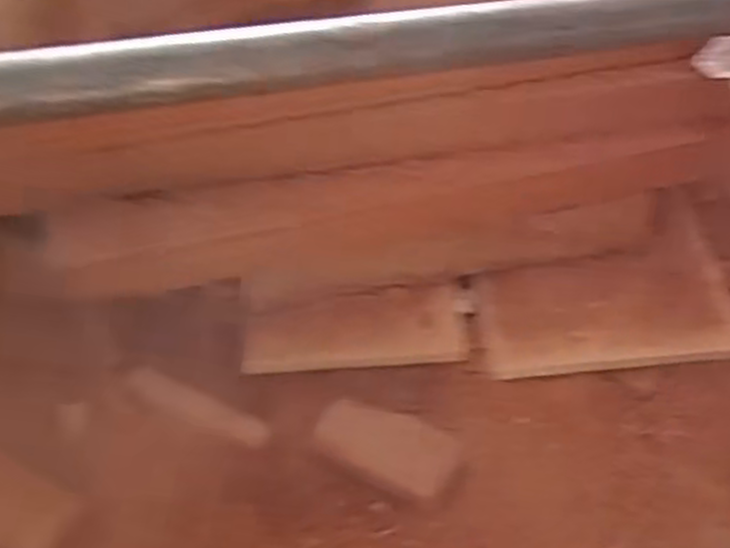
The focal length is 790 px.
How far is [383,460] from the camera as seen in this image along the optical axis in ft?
2.730

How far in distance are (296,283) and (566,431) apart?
0.345 meters

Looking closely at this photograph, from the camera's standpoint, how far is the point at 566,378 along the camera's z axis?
89.8 cm

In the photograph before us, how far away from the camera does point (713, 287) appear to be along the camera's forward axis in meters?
0.934

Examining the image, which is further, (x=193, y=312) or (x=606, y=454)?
(x=193, y=312)

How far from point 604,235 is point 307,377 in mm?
389

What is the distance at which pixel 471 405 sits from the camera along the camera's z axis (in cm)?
88.8

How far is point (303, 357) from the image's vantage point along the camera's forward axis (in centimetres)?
90.0

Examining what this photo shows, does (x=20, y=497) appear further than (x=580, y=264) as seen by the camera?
No

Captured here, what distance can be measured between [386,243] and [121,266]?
27.8 centimetres

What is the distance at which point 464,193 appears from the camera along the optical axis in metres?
0.864

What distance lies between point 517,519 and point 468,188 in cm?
35.4

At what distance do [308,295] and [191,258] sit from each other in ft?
0.480

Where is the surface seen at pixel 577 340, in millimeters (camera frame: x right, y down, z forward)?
(244, 76, 900)

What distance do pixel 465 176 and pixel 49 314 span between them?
511mm

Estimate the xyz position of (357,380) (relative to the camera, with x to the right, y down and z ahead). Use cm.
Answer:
(-0.8, 12.1, 89.4)

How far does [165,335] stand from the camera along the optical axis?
945mm

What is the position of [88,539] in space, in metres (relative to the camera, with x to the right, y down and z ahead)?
(-0.289, 0.279, 0.826)

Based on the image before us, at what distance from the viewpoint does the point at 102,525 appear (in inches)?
32.88

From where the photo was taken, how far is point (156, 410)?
2.958 ft
